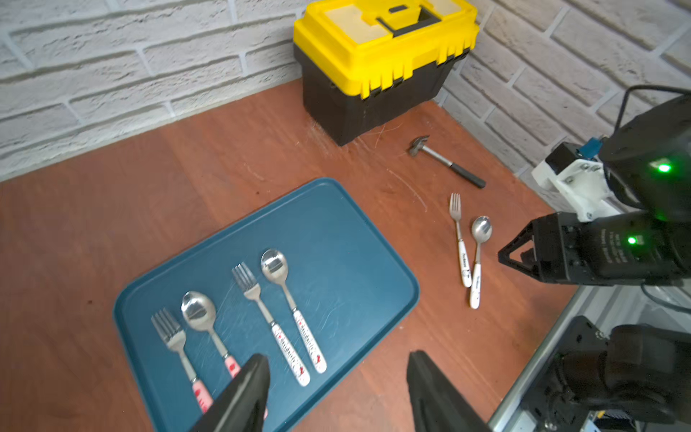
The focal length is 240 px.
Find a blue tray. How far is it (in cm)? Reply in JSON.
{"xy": [353, 287], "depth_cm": 39.2}
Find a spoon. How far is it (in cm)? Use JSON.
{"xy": [274, 264], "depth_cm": 36.3}
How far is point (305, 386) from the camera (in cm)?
32.4
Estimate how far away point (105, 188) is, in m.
0.41
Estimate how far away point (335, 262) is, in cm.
40.4
